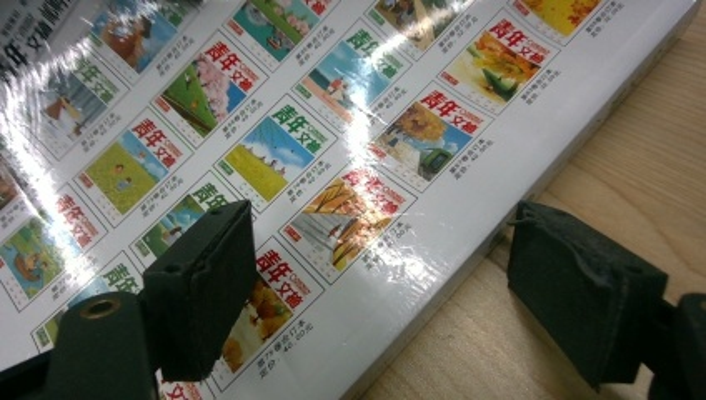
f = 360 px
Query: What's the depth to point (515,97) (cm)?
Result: 11.6 cm
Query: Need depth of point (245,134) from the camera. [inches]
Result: 4.8 in
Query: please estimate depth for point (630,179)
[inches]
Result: 4.3 in
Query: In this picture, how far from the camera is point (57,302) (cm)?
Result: 10.9 cm
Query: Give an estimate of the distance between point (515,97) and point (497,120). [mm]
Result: 11 mm
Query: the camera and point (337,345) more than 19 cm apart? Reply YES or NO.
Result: NO
